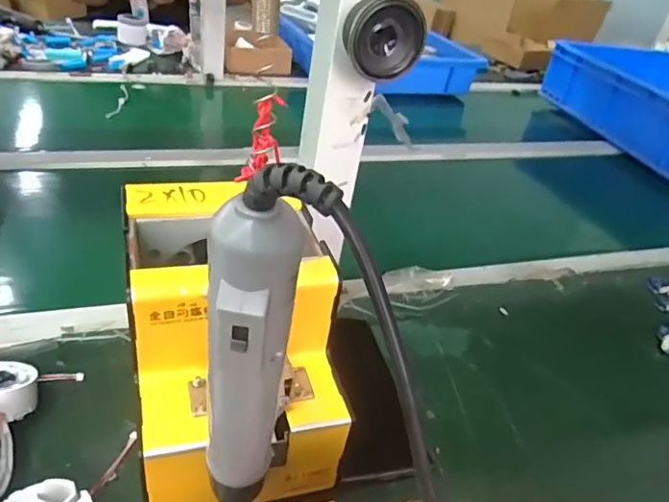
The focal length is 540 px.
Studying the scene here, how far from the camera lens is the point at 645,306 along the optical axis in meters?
0.605

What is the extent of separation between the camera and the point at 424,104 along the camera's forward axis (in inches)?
48.23

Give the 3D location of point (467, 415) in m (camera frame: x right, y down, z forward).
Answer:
(0.110, 0.136, 0.447)

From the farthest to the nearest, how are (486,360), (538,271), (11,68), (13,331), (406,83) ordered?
(406,83) → (11,68) → (538,271) → (486,360) → (13,331)

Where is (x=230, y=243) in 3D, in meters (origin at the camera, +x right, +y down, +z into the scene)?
(-0.034, -0.002, 0.172)

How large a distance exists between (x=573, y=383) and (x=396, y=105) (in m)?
0.839

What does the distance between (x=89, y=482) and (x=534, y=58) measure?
4.576 ft

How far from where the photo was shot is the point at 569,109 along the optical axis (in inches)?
45.41

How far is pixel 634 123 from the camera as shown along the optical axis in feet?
3.342

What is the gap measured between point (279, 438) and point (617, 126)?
990mm

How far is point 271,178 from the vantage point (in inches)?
6.17

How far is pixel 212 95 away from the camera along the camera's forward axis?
1.047 m

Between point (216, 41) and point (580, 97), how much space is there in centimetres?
74.2

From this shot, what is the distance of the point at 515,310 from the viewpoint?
56.5cm

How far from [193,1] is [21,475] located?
935 mm

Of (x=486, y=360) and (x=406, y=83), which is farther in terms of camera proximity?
(x=406, y=83)

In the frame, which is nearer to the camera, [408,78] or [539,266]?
[539,266]

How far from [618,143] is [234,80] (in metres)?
0.747

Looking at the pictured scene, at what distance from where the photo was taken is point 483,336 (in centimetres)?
52.7

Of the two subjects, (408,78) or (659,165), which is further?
(408,78)

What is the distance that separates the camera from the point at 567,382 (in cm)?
49.2

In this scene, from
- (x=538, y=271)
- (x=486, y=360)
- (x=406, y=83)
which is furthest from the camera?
(x=406, y=83)

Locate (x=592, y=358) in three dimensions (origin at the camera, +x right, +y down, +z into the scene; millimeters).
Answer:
(250, 105, 533)
